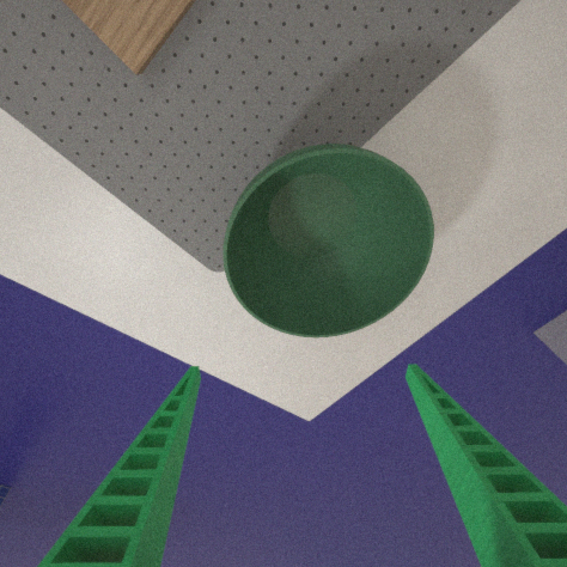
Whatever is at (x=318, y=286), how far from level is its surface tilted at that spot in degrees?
59

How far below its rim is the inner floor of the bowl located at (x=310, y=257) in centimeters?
7

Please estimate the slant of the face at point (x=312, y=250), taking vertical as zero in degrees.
89

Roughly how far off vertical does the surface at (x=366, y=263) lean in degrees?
31

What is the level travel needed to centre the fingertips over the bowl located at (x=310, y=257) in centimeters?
3

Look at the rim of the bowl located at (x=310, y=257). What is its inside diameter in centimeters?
14

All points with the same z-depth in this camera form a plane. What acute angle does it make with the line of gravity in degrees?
57

